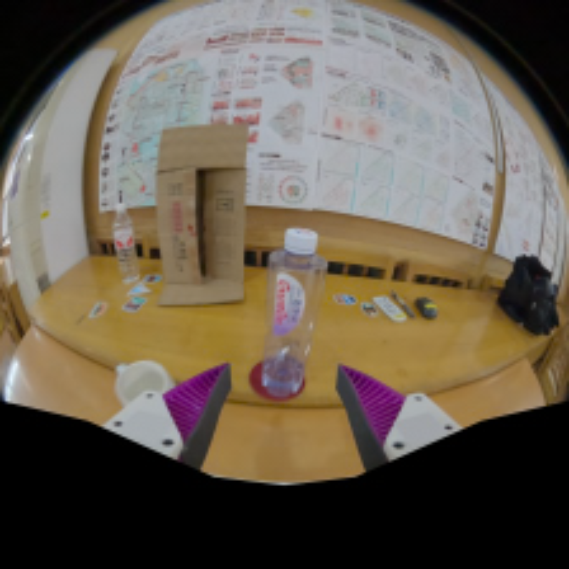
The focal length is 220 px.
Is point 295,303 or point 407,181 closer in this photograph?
point 295,303

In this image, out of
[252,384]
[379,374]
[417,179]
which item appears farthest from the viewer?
[417,179]

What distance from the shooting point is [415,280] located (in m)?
0.75

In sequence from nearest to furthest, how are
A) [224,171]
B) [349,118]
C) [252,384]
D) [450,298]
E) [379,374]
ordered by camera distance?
[252,384], [379,374], [224,171], [349,118], [450,298]

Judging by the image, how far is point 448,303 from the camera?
60.5 cm

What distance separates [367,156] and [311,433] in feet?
2.35

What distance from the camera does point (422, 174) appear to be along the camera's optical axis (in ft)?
1.88

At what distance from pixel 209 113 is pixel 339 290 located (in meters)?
0.69

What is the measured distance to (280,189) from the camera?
621mm

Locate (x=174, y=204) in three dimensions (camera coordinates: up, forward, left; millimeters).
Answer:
(184, 446, 257)

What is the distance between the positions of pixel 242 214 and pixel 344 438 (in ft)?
1.68

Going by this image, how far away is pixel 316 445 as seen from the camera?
0.27 meters

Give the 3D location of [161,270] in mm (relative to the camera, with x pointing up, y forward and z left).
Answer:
(41, 617, 385)

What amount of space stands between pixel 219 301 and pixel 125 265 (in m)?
0.31

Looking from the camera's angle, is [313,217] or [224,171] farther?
[313,217]

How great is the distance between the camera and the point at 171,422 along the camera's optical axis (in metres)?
0.07

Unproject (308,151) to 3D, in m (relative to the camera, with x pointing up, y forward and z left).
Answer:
(0.389, 0.567, -0.070)

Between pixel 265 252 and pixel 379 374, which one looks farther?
pixel 265 252

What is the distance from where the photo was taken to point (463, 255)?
0.71 metres

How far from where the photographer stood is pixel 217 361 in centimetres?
35.0

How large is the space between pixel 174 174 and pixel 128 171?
1.302 ft

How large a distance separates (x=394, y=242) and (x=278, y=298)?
2.125 ft

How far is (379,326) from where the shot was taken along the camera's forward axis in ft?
1.58
